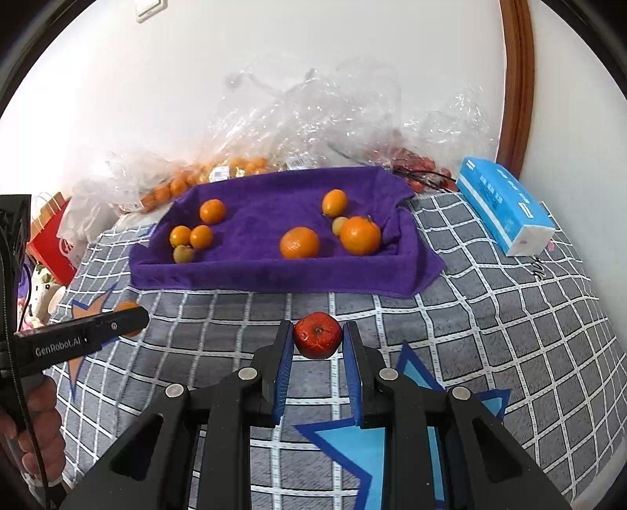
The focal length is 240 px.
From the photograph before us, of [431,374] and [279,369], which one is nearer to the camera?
[279,369]

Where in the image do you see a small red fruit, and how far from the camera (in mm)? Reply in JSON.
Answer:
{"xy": [318, 339], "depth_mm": 107}

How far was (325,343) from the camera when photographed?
10.7 centimetres

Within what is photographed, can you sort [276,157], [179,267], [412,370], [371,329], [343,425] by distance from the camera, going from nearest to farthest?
[343,425] → [412,370] → [371,329] → [179,267] → [276,157]

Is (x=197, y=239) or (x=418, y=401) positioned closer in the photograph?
(x=418, y=401)

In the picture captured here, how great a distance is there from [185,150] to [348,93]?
16.19 inches

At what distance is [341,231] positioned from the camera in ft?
0.847

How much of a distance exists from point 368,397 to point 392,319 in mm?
144

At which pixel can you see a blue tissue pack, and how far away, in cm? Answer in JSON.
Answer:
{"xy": [503, 203], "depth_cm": 22.5}

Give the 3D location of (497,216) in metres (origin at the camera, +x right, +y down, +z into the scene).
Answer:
(0.227, -0.064, 0.239)

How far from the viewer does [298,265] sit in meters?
0.222

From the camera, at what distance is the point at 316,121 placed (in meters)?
0.341

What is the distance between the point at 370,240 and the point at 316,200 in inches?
5.59

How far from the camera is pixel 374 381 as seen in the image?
0.074m

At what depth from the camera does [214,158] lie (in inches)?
16.60

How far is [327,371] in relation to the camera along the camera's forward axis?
18.3cm

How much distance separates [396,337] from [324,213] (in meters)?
0.185

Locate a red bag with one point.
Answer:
(51, 243)

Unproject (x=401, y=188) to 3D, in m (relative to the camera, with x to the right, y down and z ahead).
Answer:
(0.113, -0.107, 0.304)

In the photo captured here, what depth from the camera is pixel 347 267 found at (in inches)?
8.61
